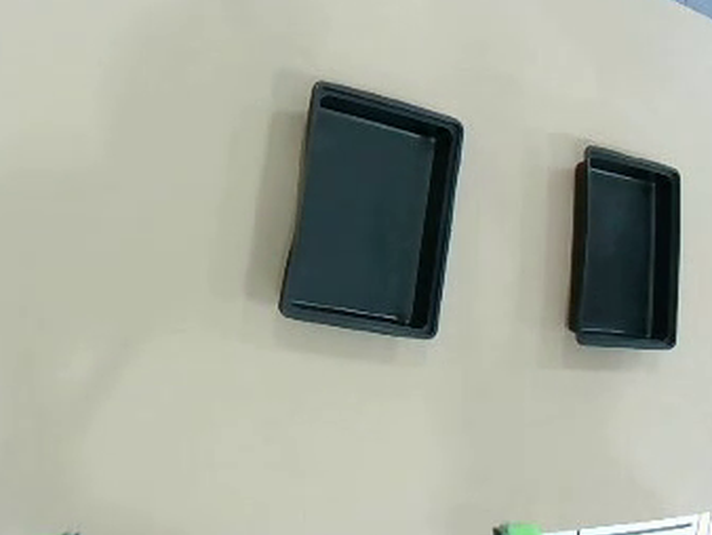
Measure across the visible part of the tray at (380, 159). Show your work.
True size ~ 12.9 cm
Opposite edges: (300, 199), (449, 223)
Size in pixels = sqrt((449 - 300)**2 + (223 - 199)**2) = 151 px
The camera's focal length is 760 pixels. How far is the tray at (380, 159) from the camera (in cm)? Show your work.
Depth = focal length * true size / size in pixels = 760 * 12.9 / 151 = 64.9 cm
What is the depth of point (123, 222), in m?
0.56
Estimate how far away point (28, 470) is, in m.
0.54
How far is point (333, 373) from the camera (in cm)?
62.1
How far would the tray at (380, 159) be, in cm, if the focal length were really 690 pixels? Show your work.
Depth = focal length * true size / size in pixels = 690 * 12.9 / 151 = 58.9 cm
